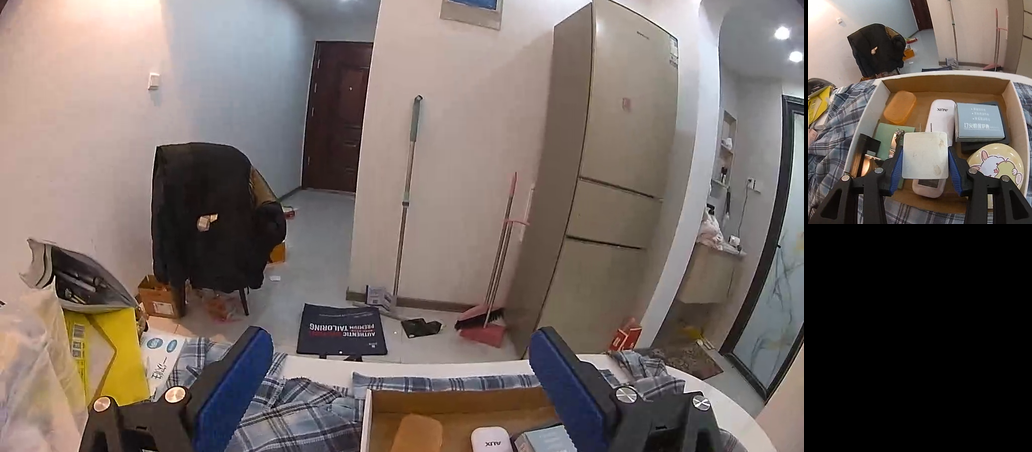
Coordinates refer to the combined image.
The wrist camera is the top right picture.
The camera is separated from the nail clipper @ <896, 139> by 6.4 inches.
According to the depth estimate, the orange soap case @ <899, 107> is 7.6 inches from the camera.
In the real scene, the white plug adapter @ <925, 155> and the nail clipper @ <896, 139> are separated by 2.8 inches, point to point.
